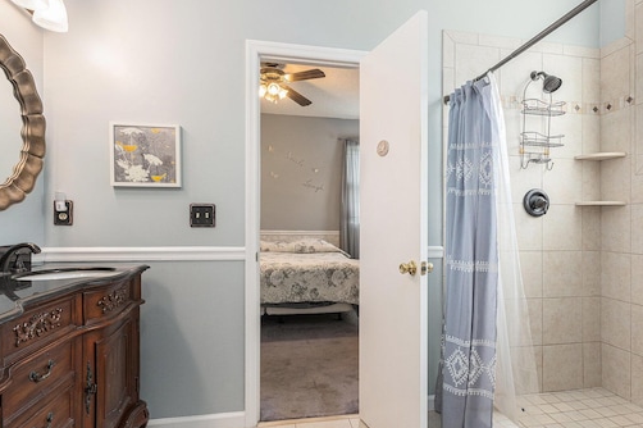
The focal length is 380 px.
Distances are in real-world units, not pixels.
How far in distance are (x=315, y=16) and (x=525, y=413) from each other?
8.16ft

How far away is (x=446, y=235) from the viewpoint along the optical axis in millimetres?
2094

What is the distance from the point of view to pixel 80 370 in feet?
4.69

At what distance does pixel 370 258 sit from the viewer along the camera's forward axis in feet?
6.90

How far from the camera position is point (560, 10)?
7.94 ft

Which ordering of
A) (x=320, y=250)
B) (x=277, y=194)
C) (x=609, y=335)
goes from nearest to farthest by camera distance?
(x=609, y=335)
(x=320, y=250)
(x=277, y=194)

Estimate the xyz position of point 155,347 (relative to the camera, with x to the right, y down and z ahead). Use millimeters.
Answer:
(-890, 730, 2139)

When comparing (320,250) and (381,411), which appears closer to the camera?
(381,411)

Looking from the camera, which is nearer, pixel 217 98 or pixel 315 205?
pixel 217 98

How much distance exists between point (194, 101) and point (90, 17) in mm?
640

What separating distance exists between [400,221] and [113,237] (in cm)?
150

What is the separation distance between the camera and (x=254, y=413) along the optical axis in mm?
2164

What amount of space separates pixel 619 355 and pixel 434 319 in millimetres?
1157

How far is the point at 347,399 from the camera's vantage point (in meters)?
2.46

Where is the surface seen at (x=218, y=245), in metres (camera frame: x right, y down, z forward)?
(-0.56, 0.18, 2.17)

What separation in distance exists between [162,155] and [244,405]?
1452mm

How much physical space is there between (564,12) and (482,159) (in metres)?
1.41

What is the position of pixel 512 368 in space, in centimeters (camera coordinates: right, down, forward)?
(98, 79, 184)

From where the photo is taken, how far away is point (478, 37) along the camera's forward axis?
2342 millimetres

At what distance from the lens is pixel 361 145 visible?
219cm

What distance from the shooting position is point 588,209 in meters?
2.33

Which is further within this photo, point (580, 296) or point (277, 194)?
point (277, 194)

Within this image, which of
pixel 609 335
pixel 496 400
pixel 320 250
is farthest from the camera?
pixel 320 250
